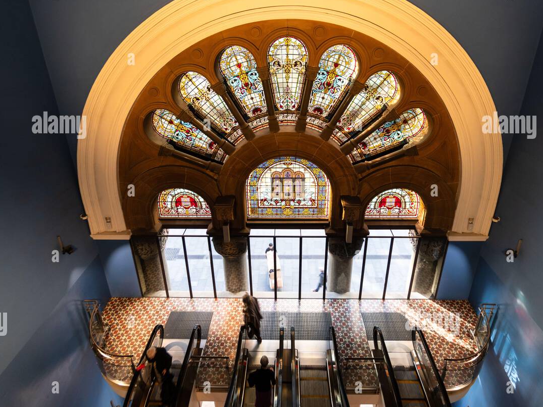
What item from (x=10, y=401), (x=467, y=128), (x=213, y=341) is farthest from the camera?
(x=213, y=341)

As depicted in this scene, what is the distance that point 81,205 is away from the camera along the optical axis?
32.9 feet

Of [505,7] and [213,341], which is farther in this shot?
[213,341]

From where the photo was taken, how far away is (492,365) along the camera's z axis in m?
9.22

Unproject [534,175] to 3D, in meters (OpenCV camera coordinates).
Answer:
(6.04, -0.64, 7.91)

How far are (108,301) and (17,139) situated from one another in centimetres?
609

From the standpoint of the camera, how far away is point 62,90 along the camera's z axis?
8826 millimetres

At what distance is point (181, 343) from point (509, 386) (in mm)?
8850

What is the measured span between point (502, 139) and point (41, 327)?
12.1 meters

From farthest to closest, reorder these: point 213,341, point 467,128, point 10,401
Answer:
point 213,341
point 467,128
point 10,401

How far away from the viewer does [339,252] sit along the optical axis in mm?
10897

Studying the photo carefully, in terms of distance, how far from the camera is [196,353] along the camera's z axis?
383 inches

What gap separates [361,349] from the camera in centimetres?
998

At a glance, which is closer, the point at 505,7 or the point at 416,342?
the point at 505,7

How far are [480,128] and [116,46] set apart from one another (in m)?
9.00

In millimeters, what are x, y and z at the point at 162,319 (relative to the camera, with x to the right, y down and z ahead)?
(-3467, 3716, 11231)

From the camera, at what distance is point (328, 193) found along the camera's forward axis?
10494 mm

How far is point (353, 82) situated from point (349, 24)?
1.26 meters

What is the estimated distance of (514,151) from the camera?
8.72m

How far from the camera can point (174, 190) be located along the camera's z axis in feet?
34.9

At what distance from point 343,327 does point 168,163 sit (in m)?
7.10

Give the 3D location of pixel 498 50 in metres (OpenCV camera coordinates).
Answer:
(5.21, -3.51, 8.01)

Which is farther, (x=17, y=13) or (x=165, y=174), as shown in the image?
(x=165, y=174)
